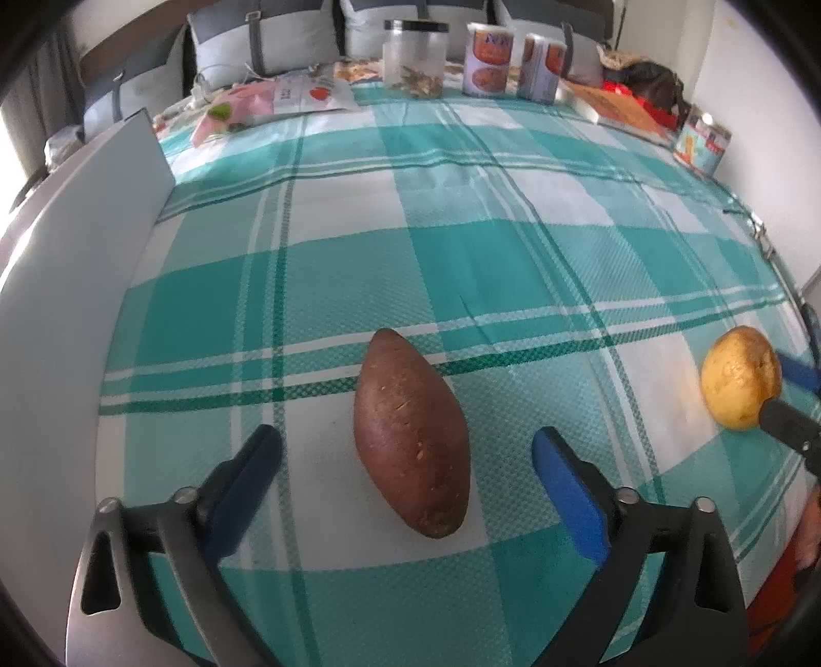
**Question:** Is the small brown fruit seen at <409, 420>'s width bigger than 20 mm? True or false?
**Answer:** True.

**Question:** The book is how far from the camera (millimeters)? Reply in plain English.
**Answer:** Looks like 343 mm.

**Question:** how far the book seen at <603, 107> from the small brown fruit seen at <409, 420>
(in millimeters) Reply in plain English.
**Answer:** Looks like 577 mm.

